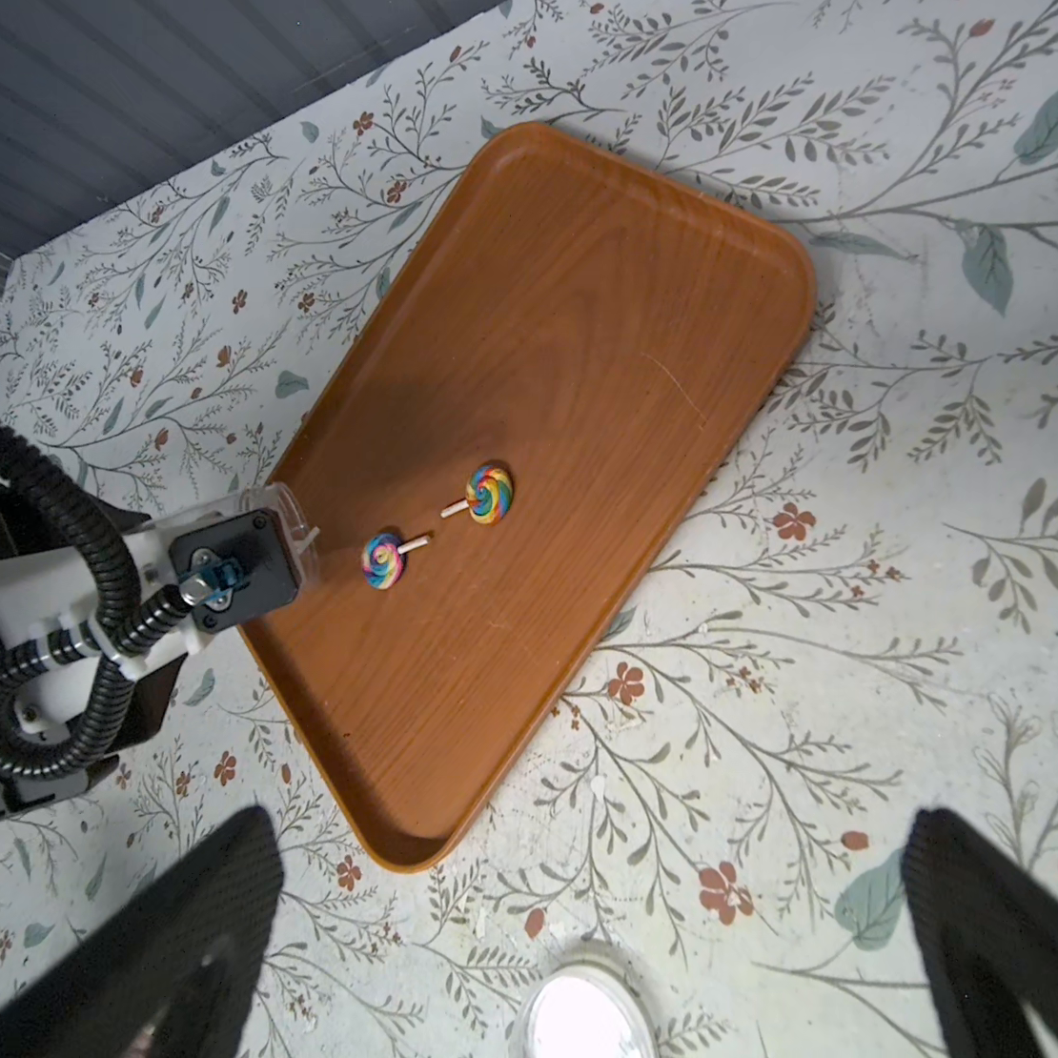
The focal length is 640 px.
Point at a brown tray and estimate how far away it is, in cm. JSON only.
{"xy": [582, 336], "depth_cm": 30.7}
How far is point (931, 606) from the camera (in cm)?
21.9
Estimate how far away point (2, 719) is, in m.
0.18
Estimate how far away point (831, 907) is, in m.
0.21
